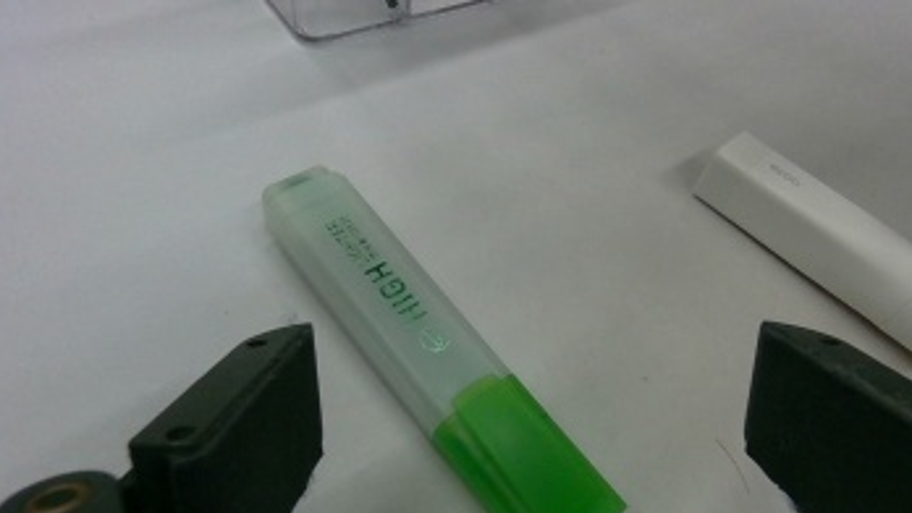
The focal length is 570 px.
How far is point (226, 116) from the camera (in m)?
0.180
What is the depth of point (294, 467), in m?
0.089
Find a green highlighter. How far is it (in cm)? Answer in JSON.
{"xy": [441, 380], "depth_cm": 12.9}
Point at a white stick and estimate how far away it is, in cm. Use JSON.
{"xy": [853, 247], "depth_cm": 16.4}
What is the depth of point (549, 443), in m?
0.125
